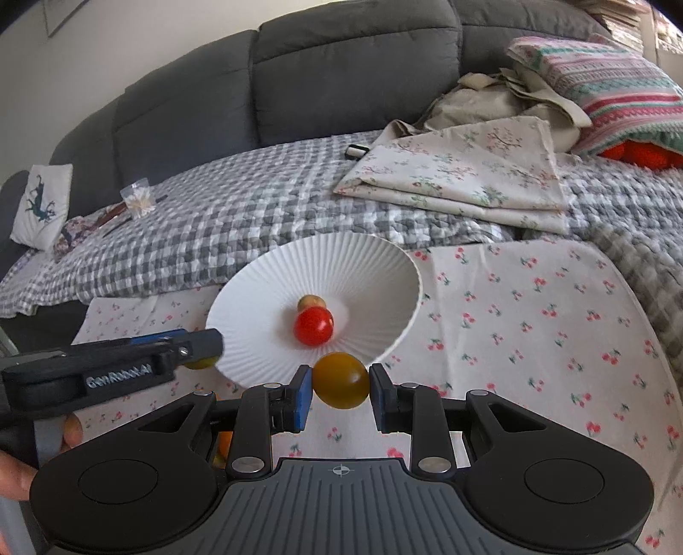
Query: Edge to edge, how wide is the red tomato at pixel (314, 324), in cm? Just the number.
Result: 3.6
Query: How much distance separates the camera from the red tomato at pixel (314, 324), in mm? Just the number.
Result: 289
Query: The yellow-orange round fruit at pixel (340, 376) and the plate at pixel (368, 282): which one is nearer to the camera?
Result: yellow-orange round fruit
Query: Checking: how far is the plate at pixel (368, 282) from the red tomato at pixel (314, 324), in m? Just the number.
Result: 0.078
